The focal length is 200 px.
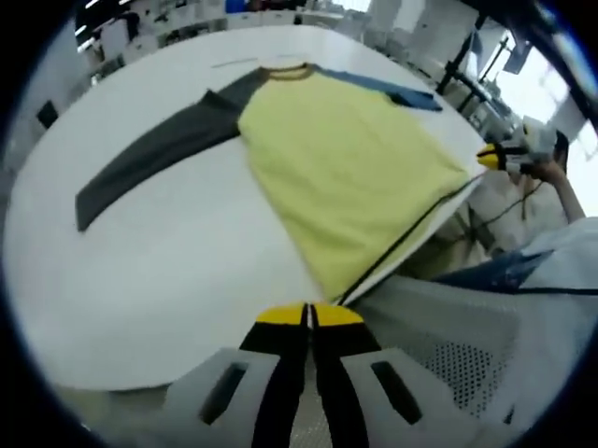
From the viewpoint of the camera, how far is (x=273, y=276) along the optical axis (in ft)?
0.599

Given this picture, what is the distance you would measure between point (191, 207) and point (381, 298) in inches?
9.12

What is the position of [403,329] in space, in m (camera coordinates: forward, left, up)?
(0.160, -0.096, -0.111)

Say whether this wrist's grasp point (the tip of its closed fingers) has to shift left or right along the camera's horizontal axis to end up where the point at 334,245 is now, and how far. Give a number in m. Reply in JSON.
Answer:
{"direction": "right", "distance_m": 0.030}

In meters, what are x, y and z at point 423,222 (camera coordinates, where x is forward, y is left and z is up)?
(0.239, -0.159, -0.005)

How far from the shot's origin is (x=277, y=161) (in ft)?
0.786

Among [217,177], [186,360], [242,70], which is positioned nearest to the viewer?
[186,360]

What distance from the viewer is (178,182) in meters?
0.208

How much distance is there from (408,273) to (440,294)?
2.953 ft

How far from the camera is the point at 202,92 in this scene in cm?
29.9

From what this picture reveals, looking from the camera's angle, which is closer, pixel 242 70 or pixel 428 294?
pixel 428 294

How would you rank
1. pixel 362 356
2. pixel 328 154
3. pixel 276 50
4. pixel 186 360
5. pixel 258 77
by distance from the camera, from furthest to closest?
pixel 276 50
pixel 258 77
pixel 328 154
pixel 186 360
pixel 362 356

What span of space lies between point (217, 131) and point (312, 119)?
149 millimetres

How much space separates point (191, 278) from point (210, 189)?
4.07 inches

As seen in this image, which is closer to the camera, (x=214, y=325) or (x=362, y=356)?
(x=362, y=356)

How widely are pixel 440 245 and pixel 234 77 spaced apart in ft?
4.300

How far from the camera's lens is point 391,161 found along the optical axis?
27.7 cm

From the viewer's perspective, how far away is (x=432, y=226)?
24.0 centimetres

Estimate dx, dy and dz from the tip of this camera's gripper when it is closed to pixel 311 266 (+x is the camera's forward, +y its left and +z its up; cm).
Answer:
(6.7, -0.7, 0.3)

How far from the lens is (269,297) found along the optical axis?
0.569 ft

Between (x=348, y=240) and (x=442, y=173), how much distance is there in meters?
0.243

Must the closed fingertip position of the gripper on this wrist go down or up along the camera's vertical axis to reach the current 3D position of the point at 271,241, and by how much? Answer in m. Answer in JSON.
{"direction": "up", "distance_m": 0.028}

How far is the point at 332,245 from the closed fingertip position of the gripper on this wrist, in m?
0.087

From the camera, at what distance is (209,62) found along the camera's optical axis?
0.378 m

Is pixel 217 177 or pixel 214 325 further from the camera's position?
pixel 217 177

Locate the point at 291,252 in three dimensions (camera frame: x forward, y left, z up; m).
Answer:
(0.196, 0.016, -0.034)

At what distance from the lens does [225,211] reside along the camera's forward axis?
203 millimetres
